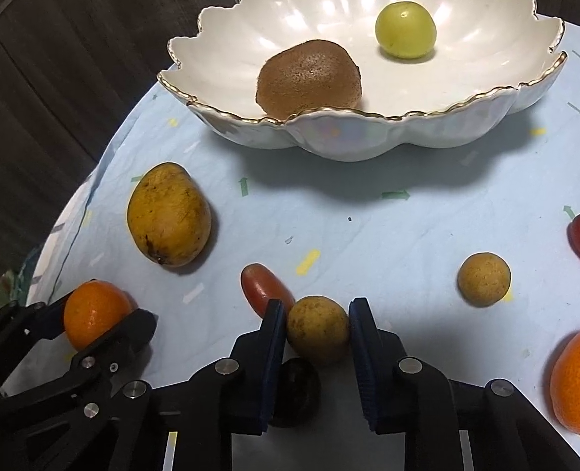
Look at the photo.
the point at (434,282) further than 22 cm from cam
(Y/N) N
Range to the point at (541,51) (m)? 0.111 m
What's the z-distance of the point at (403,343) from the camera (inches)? 4.5 in
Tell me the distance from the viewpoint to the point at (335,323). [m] 0.107 m
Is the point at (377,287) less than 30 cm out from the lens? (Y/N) Y
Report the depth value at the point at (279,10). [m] 0.246 m
